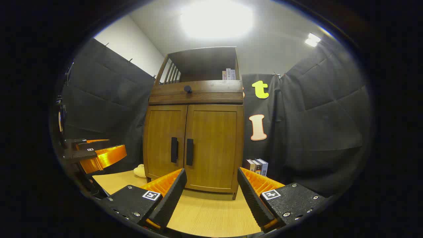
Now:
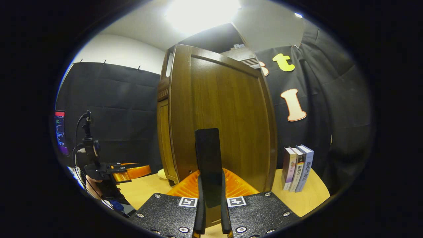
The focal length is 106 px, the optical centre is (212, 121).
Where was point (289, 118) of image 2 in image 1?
[252, 137]
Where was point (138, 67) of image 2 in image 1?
[130, 60]
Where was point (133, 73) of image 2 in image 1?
[123, 64]
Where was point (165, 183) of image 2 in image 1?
[141, 181]
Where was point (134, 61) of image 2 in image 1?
[130, 53]
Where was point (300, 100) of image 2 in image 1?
[264, 125]
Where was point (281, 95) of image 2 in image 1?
[249, 118]
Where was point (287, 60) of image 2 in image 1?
[264, 88]
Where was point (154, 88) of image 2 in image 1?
[136, 84]
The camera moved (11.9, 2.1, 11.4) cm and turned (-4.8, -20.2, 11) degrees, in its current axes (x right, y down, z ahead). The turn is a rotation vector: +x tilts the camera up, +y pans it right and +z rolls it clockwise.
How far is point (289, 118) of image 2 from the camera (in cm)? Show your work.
Same point in image 1: (252, 137)
Lens distortion: too large to triangulate
Estimated depth ≈ 69.3 cm
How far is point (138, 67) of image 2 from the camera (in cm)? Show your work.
Same point in image 1: (130, 60)
Lens distortion: too large to triangulate
Estimated depth ≈ 108.7 cm
